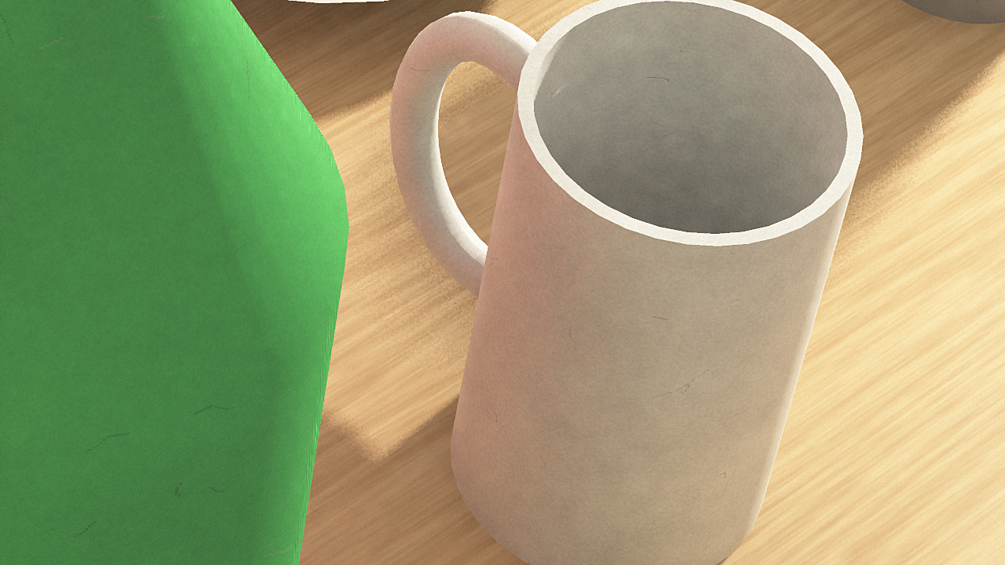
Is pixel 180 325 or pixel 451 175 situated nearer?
pixel 180 325

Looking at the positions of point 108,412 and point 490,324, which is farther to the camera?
point 490,324

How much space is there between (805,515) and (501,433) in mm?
75

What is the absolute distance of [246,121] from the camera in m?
0.577

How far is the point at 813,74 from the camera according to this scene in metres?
0.823

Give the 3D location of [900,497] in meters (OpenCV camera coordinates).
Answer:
(0.083, 0.045, 0.890)

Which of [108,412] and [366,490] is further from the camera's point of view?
[366,490]

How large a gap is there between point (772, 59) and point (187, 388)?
277 mm

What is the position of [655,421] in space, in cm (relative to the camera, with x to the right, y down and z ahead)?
(3.0, 2.7, 82.4)

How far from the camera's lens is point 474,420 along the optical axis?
2.815 feet

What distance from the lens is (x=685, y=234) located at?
0.787 metres

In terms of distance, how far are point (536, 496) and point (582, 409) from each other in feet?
0.104

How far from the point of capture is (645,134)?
2.806 feet

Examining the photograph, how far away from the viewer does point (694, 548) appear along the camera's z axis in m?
0.861

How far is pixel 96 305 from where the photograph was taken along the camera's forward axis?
567 mm

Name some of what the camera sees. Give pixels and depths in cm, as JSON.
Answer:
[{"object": "mug", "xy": [613, 311], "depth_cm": 80.3}]

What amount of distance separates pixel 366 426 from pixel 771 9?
162mm

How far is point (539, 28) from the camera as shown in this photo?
967mm
